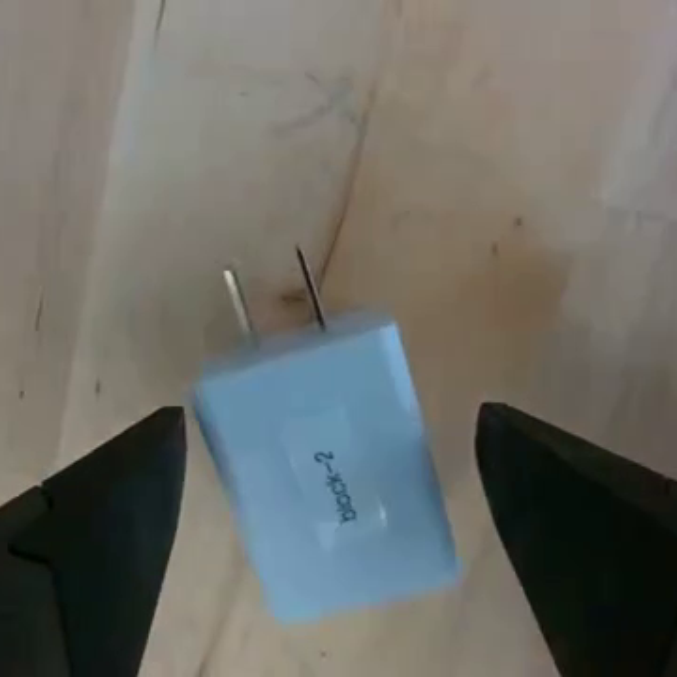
**distance camera the blue block at (303, 403)**
From where the picture was taken, the blue block at (303, 403) is about 0.100 meters away.

**In which direction and by how much should the end effector translate sideways to align with the blue block at (303, 403)?**
With respect to the gripper tips, the lateral displacement of the blue block at (303, 403) is 0.008 meters to the left.

**Homework: in the wrist camera image, how far above or below the gripper axis is the blue block at (303, 403)?**
The vertical component of the blue block at (303, 403)'s offset from the gripper axis, in the wrist image, is 0.010 meters up.

